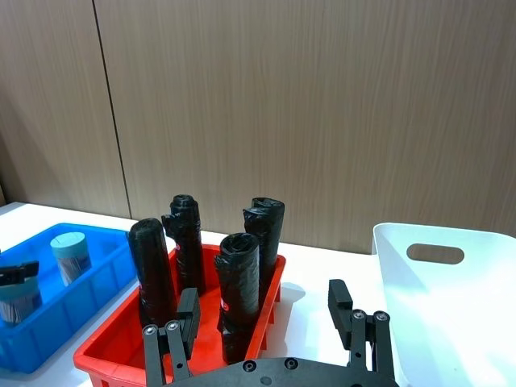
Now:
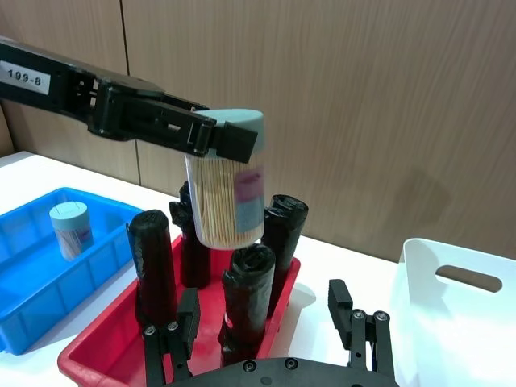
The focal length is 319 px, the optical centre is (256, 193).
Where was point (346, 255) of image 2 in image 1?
[329, 255]
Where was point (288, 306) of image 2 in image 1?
[279, 301]
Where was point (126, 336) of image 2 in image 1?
[132, 341]
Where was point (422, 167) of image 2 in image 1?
[380, 164]
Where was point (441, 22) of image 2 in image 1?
[371, 44]
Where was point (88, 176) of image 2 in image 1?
[80, 217]
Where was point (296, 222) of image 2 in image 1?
[275, 218]
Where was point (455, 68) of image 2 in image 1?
[390, 78]
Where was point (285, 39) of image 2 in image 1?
[248, 70]
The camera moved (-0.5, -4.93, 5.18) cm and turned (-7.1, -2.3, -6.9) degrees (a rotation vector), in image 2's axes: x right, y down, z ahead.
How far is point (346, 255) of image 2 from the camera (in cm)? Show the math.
In image 1: (329, 255)
Lens distortion: small
Without the rotation = (329, 255) rotated by (7.1, 2.3, 6.9) degrees = (336, 224)
Shift in y = 224 - 255 = -31 px
Pixels from centre = 224 - 193 = 31 px
Depth = (focal length * move down - pixels from centre * move ahead) / shift = (319 * (-4.93) - 31 * 5.18) / (-31) = (-1572.67 - 160.58) / (-31) = -1733.25 / (-31) = 55.9 cm
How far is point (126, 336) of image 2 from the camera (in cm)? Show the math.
In image 1: (132, 341)
Lens distortion: small
Without the rotation = (132, 341) rotated by (7.1, 2.3, 6.9) degrees = (138, 280)
Shift in y = 280 - 336 = -56 px
Pixels from centre = 280 - 193 = 87 px
Depth = (focal length * move down - pixels from centre * move ahead) / shift = (319 * (-4.93) - 87 * 5.18) / (-56) = (-1572.67 - 450.66) / (-56) = -2023.33 / (-56) = 36.1 cm
